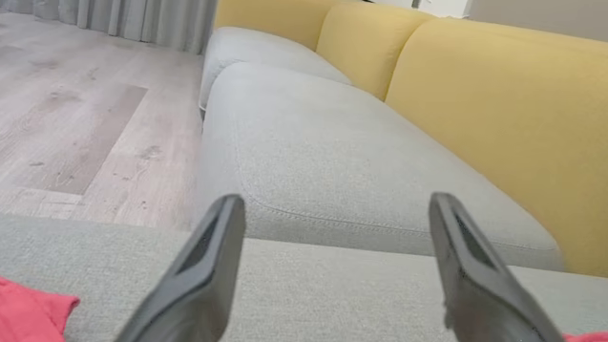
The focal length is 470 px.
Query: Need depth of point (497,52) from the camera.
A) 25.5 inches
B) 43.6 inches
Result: B
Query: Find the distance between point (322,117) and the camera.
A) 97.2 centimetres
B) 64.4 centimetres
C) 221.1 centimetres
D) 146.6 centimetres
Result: A
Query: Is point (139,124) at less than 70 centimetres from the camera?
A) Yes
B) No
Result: B
